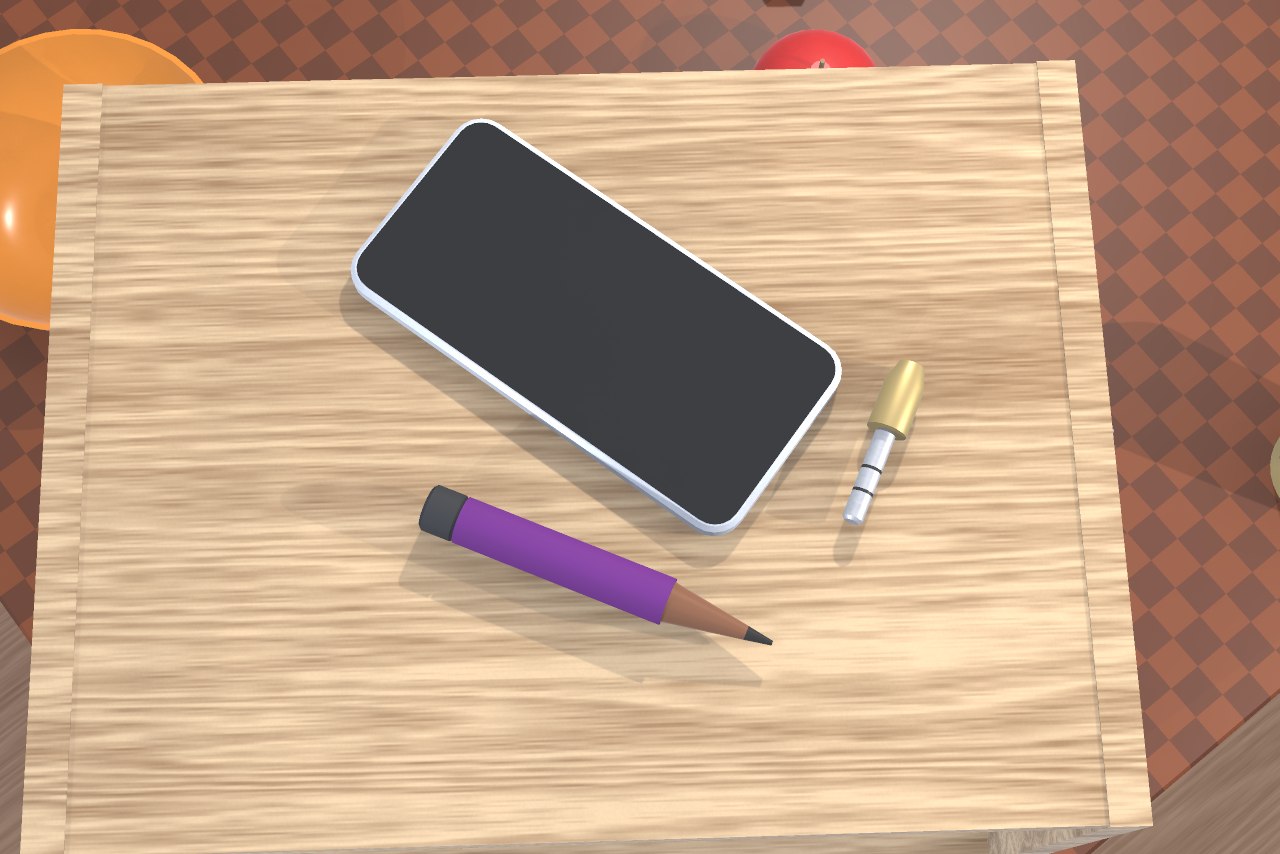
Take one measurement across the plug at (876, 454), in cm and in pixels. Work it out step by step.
Physical span ≈ 5.3 cm
Opposite edges: (850, 522), (913, 362)
Span in the image = √((913 - 850)² + (522 - 362)²) = 172 px
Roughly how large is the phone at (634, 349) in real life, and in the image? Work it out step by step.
Physical span ≈ 14.4 cm
Opposite edges: (407, 190), (788, 456)
Span in the image = √((788 - 407)² + (456 - 190)²) = 465 px
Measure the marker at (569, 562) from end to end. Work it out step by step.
Physical span ≈ 10.8 cm
Opposite edges: (424, 505), (771, 642)
Span in the image = √((771 - 424)² + (642 - 505)²) = 373 px
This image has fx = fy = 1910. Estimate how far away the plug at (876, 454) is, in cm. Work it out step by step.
Depth = focal length · physical span / span in the image = 1910 · 5.3 / 172 = 58.9 cm
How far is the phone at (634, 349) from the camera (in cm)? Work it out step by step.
Depth = focal length · physical span / span in the image = 1910 · 14.4 / 465 = 59.1 cm
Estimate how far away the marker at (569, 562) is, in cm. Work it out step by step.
Depth = focal length · physical span / span in the image = 1910 · 10.8 / 373 = 55.3 cm
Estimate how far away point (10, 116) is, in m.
0.998
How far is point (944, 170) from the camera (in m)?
0.601
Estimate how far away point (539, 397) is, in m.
0.571
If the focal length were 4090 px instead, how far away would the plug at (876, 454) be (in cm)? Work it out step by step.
Depth = focal length · physical span / span in the image = 4090 · 5.3 / 172 = 126.0 cm
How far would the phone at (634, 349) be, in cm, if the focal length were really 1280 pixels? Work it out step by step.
Depth = focal length · physical span / span in the image = 1280 · 14.4 / 465 = 39.6 cm
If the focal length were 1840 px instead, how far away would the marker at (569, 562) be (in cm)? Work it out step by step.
Depth = focal length · physical span / span in the image = 1840 · 10.8 / 373 = 53.3 cm
